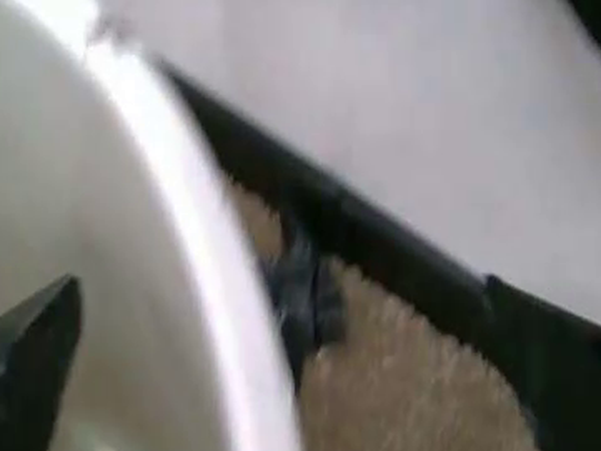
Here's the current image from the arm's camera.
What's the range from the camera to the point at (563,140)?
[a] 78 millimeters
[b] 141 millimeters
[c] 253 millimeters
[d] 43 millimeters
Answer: c
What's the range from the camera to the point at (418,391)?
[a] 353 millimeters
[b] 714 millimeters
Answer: a
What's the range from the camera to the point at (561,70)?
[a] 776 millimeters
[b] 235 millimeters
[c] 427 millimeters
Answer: b
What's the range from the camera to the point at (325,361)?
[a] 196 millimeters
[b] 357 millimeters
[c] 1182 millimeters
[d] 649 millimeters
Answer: b
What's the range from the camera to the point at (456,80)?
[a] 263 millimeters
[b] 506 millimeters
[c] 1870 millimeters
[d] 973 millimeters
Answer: a
